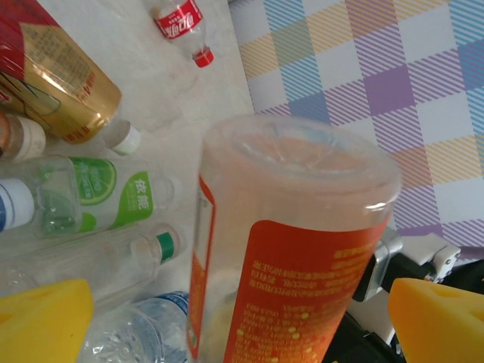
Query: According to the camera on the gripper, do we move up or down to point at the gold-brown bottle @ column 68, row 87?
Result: up
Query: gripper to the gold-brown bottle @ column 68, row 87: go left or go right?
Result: left
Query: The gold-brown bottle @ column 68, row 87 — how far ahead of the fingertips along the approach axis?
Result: 6 in
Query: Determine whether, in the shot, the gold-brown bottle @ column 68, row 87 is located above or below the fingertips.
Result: above
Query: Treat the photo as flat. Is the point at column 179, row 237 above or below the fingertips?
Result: above
